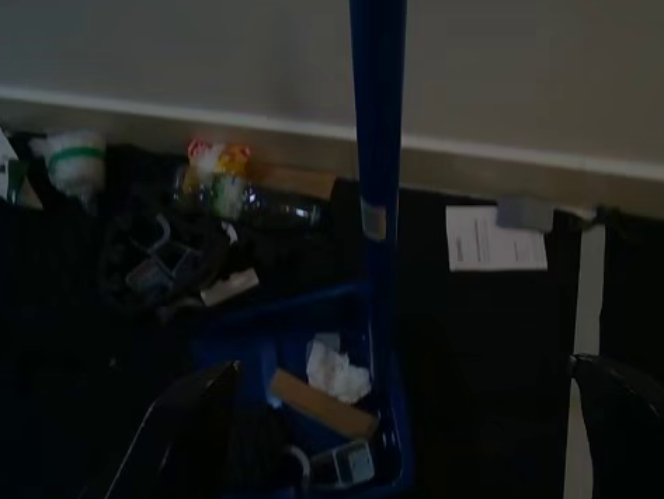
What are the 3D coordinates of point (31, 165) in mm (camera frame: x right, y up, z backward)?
(-429, 119, -836)

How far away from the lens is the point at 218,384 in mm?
96

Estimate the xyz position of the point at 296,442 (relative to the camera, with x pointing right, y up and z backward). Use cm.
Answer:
(-4.2, -22.6, -65.6)

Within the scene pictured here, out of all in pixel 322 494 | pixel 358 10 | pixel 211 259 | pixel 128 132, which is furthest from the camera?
pixel 128 132

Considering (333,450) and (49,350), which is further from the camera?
(49,350)

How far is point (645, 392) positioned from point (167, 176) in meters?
0.821

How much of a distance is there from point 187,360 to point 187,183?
245 mm

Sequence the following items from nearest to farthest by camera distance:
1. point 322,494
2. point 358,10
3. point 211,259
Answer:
point 358,10 < point 322,494 < point 211,259

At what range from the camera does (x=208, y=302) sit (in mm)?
752

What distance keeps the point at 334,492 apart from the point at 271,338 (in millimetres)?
204

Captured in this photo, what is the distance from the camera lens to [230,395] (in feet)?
0.340

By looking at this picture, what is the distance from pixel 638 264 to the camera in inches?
28.49

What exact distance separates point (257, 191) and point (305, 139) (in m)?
0.095

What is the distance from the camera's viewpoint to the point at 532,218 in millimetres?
754

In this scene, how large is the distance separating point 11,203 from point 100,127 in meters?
0.162

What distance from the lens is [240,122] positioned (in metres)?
0.776

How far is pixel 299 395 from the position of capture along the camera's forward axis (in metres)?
0.673

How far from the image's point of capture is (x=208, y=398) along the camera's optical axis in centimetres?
9.0

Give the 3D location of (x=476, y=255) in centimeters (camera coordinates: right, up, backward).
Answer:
(19.1, -0.9, -75.0)

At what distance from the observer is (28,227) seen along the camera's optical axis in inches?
33.09

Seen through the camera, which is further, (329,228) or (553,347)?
(329,228)

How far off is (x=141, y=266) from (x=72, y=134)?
23.7 centimetres

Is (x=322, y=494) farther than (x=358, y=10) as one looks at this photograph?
Yes
